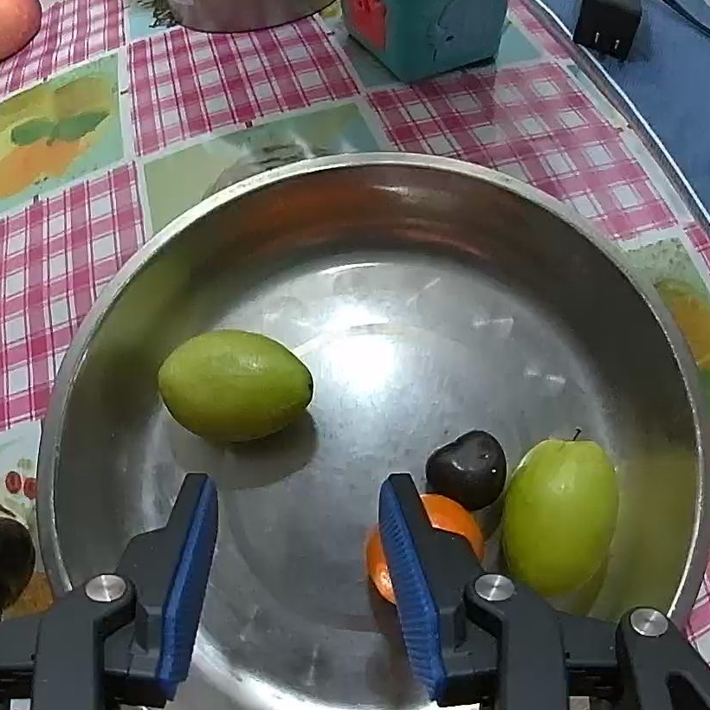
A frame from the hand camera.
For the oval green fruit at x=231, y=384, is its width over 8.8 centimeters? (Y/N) N
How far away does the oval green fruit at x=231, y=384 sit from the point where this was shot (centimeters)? Roughly 16.7 centimeters
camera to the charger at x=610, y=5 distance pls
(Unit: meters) Roughly 0.214 meters
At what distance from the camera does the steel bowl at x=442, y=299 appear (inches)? Roughly 8.0 inches
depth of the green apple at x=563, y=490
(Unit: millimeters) Roughly 138 millimeters
